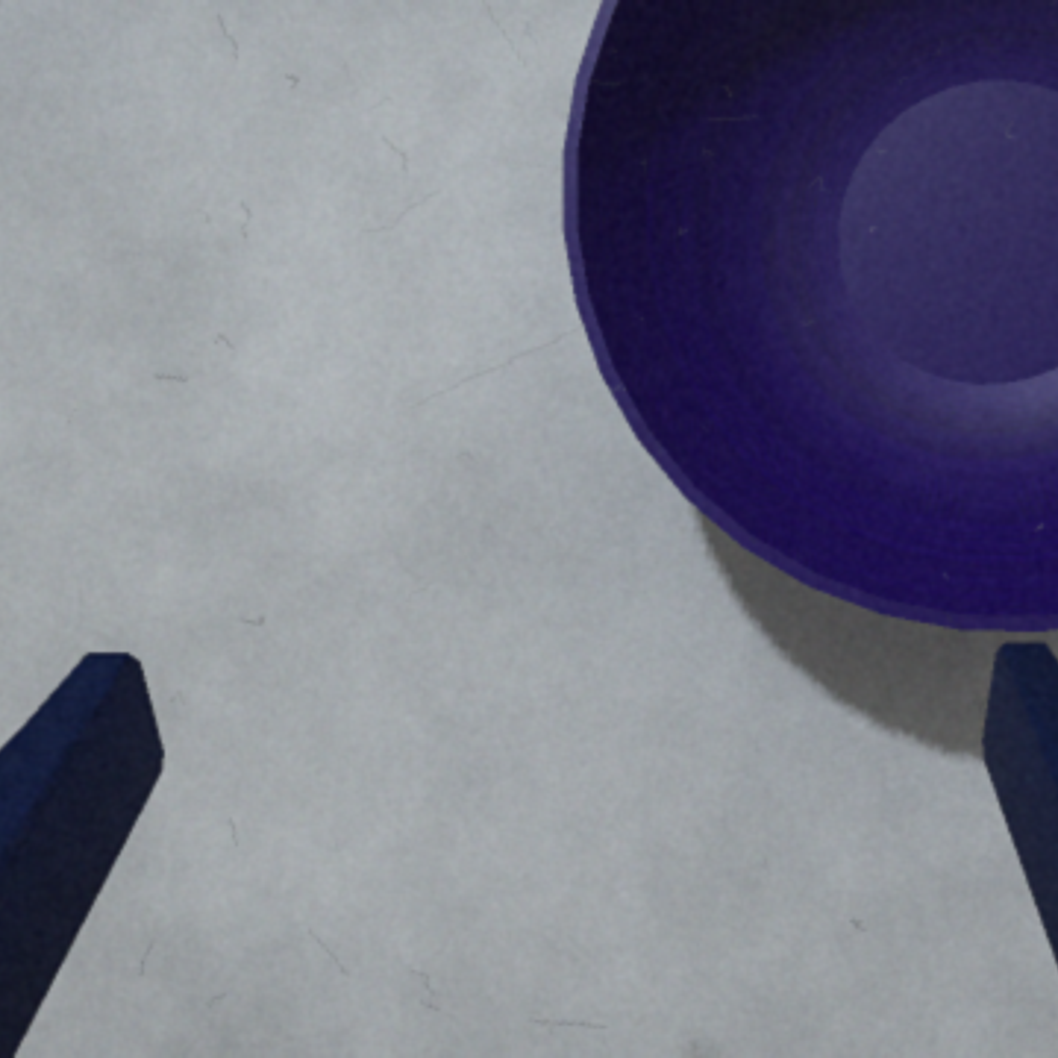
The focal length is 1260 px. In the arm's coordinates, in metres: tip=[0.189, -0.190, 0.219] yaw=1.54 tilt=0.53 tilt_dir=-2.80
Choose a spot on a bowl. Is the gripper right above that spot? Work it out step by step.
Bowl: at (1030, 277)
Where the gripper would land: (759, 585)
Offset right in the picture ~ 0.064 m
Offset up in the picture ~ 0.072 m
Picture right, in the arm's axes = (cos(yaw), sin(yaw)) = (cos(1.54), sin(1.54)) = (0.031, 1.000)
Picture up, in the arm's axes = (-sin(yaw), cos(yaw)) = (-1.000, 0.031)
Move = offset right * picture right + offset up * picture up = 0.064 * (0.031, 1.000) + 0.072 * (-1.000, 0.031) = (-0.070, 0.066) m
Goal = tip + move = (0.189, -0.190) + (-0.070, 0.066) = (0.119, -0.124) m
Length of the move = sqrt((-0.070)**2 + 0.066**2) = 0.096 m
Lined up (within 0.02 m)? 0.096 >= 0.02, so no
